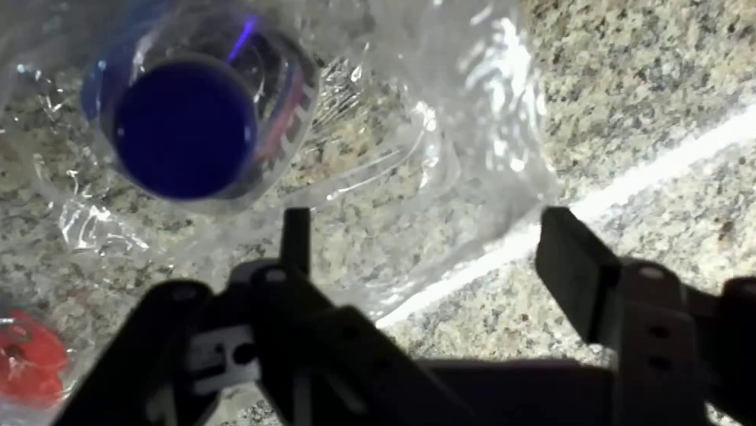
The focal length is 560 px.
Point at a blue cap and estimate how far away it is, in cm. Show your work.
Position in the image: (182, 135)
Endpoints: (119, 160), (251, 101)
Size in pixels = √((251 - 119)² + (160 - 101)²) = 145 px
Physical size ≈ 3.1 cm
Distance from the camera = focal length × physical size / size in pixels = 560 × 3.1 / 145 = 12.0 cm
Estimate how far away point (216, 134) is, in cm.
12.3
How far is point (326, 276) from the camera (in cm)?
32.6
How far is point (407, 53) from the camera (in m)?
0.300
